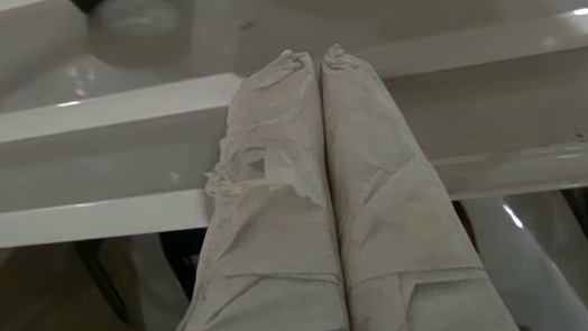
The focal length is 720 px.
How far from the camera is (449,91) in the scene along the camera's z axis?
0.767ft

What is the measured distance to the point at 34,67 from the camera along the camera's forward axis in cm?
36.4

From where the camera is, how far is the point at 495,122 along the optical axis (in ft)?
0.712

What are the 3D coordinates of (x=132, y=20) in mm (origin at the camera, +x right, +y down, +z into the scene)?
(-85, -76, 373)

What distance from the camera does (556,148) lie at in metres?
0.206

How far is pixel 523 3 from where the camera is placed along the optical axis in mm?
261

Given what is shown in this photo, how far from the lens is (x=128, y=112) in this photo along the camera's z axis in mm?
291

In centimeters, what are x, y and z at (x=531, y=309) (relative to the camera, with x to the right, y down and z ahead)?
(23.2, 14.0, 73.6)

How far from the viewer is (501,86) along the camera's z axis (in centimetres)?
22.7

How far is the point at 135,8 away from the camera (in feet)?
1.254

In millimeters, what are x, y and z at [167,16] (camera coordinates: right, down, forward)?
(-64, -75, 359)

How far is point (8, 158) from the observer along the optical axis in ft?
0.971
